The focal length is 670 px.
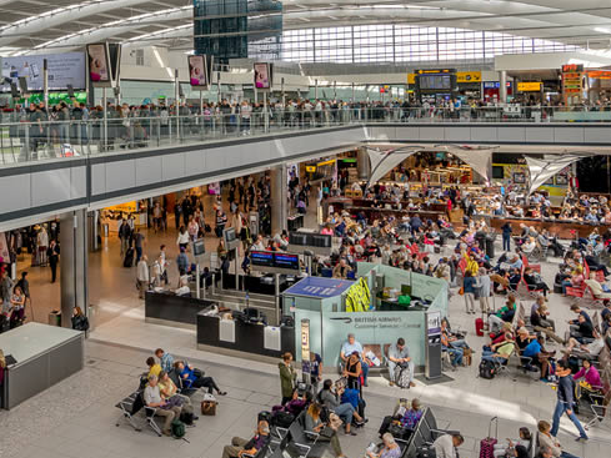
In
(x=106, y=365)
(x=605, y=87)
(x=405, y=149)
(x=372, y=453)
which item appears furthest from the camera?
(x=605, y=87)

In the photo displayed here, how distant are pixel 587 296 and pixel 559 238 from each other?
9.54 meters

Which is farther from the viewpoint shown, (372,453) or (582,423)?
(582,423)

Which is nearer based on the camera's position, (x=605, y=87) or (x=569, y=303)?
(x=569, y=303)

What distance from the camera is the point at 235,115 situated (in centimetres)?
2278

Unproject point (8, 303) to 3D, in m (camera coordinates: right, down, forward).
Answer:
(-6.92, 1.76, 14.96)

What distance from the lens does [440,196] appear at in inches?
1364

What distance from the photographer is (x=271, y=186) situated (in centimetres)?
2782

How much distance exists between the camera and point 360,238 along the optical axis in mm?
24547

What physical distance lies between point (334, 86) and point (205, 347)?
45596 mm

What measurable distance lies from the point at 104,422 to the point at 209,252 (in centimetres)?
1373

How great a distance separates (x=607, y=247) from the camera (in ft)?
82.1

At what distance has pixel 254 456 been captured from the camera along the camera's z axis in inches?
369

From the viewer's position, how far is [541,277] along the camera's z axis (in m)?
22.0

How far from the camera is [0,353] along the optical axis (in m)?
11.3

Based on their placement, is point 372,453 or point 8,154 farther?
point 8,154

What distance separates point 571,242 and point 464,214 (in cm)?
577

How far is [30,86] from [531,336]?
86.3ft

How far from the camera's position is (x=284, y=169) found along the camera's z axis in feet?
90.8

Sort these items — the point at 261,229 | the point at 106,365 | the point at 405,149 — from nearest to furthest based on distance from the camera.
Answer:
1. the point at 106,365
2. the point at 261,229
3. the point at 405,149

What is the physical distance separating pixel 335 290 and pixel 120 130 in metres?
6.70

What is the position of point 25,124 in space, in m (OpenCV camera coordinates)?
(-5.93, -2.20, 13.36)

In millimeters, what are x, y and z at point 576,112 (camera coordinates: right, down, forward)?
(11916, -5399, 32556)
